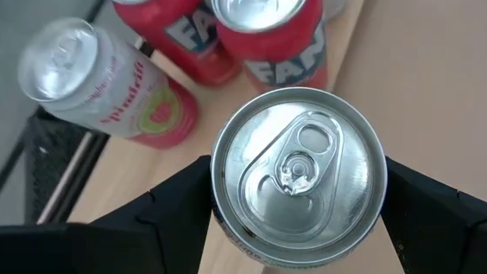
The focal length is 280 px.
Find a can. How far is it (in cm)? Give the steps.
Pixel: (299, 166)
Opposite edges: (212, 183), (386, 172)
Size in the image = √((386 - 212)² + (183 - 172)²) = 174 px
Physical size ≈ 5.5 cm
Distance = focal length · physical size / size in the image = 280 · 5.5 / 174 = 8.9 cm
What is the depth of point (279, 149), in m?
0.09
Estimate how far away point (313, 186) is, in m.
0.09
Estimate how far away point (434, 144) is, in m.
0.27
